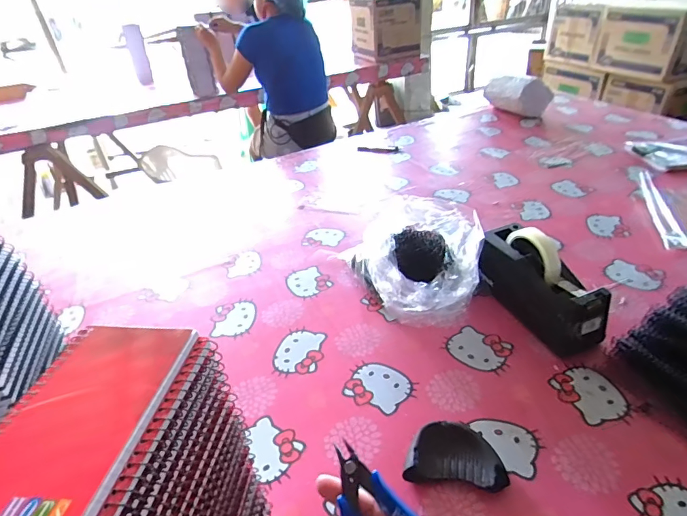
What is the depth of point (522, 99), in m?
1.34
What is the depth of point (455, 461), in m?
0.46
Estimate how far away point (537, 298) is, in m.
0.59
